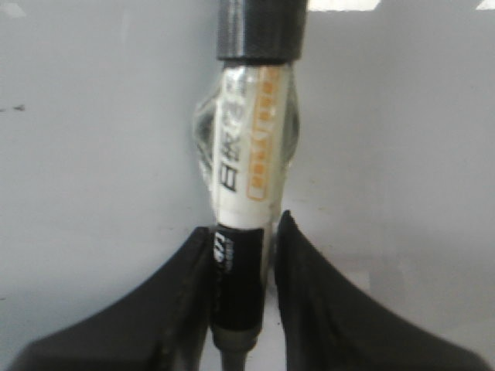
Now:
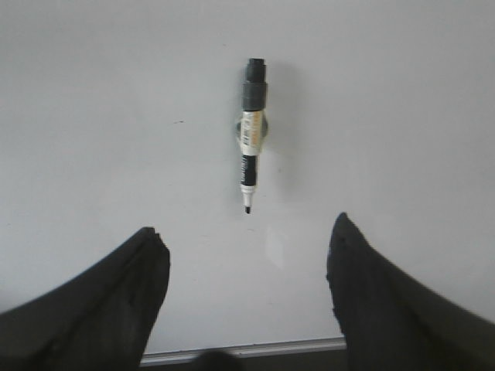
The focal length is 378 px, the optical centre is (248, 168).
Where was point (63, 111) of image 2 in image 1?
out of view
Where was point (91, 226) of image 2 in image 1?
out of view
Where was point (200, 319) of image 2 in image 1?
out of view
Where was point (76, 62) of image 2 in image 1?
out of view
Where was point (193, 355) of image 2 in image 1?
out of view
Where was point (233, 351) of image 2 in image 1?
out of view
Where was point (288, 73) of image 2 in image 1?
out of view
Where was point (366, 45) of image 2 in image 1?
out of view
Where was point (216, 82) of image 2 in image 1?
out of view
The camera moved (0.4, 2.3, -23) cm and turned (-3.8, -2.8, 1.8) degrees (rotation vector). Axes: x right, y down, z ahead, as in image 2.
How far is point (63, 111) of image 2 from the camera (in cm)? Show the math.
In image 1: out of view, so can't triangulate
Depth ≈ 32.6 cm
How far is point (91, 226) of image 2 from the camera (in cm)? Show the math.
In image 1: out of view, so can't triangulate
Depth ≈ 37.4 cm
